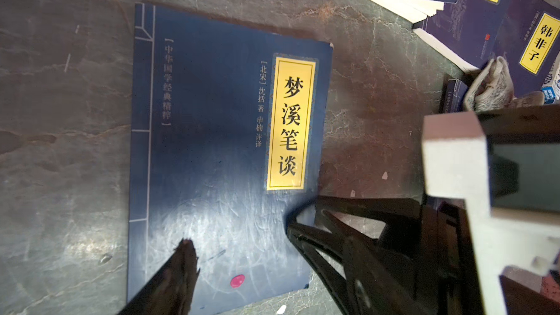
> How should I move — left/right, up/down — so the gripper aims at the book at (229, 86)? No need to be exact.
Correction is 3 cm left and 5 cm up.
> What's the approach-axis offset to the book at (229, 86) from the fingertips? No need to be exact.
8 cm more.
